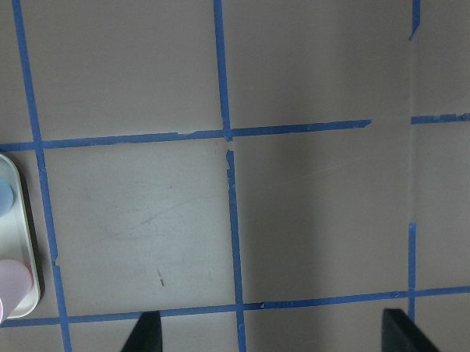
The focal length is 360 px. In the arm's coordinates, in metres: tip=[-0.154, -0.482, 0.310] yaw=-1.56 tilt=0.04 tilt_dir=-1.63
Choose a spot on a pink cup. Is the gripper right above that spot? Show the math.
Pink cup: pixel (11, 280)
Going straight down, the gripper lands at: (243, 204)
Offset right in the image ≈ -0.283 m
Offset up in the image ≈ -0.080 m
Image right, in the arm's axes = (cos(yaw), sin(yaw)) = (cos(-1.56), sin(-1.56)) = (0.011, -1.000)
Image up, in the arm's axes = (-sin(yaw), cos(yaw)) = (1.000, 0.011)
Move = offset right · image right + offset up · image up = -0.283 · (0.011, -1.000) + (-0.080) · (1.000, 0.011) = (-0.083, 0.282) m
Target = tip + move = (-0.154, -0.482) + (-0.083, 0.282) = (-0.237, -0.200) m
Length of the move = √((-0.083)² + 0.282²) = 0.294 m
Lined up (within 0.02 m)? 0.294 ≥ 0.02, so no
